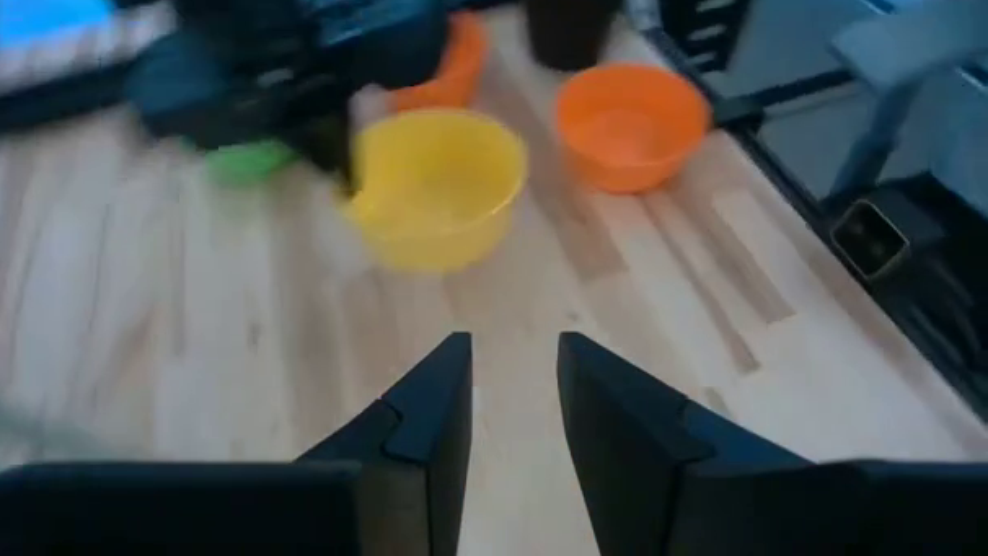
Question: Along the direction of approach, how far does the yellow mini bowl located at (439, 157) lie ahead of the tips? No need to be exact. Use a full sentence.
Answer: Along the tool axis, the yellow mini bowl located at (439, 157) sits beyond the tool tip by 28 centimeters.

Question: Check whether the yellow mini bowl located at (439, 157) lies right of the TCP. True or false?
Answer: False

